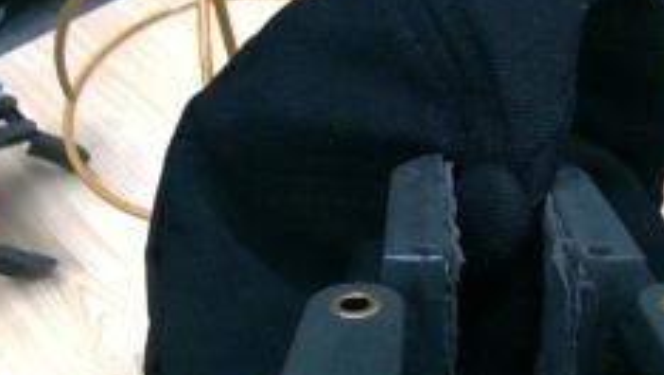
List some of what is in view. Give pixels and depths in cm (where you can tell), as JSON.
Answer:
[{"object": "gold wire hat stand", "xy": [157, 9]}, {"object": "black cap", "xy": [441, 83], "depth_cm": 10.6}]

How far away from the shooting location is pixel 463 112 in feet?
0.34

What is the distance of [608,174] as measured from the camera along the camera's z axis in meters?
0.14

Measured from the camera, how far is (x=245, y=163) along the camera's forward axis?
0.14 metres

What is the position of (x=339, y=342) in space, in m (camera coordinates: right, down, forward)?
(0.001, 0.016, 0.065)

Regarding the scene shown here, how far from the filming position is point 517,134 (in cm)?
9.6

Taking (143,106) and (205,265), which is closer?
(205,265)

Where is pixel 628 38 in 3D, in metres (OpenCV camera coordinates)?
(0.076, -0.038, 0.148)

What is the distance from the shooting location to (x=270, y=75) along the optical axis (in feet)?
0.43

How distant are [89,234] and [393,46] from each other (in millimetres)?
424

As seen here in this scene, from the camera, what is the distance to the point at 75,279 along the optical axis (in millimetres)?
465

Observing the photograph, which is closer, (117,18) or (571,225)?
(571,225)

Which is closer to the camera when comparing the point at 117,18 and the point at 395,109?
the point at 395,109

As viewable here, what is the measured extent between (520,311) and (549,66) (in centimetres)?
4.0

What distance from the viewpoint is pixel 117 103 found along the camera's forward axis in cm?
57.2

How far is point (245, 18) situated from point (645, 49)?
0.52 meters

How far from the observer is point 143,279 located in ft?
1.50
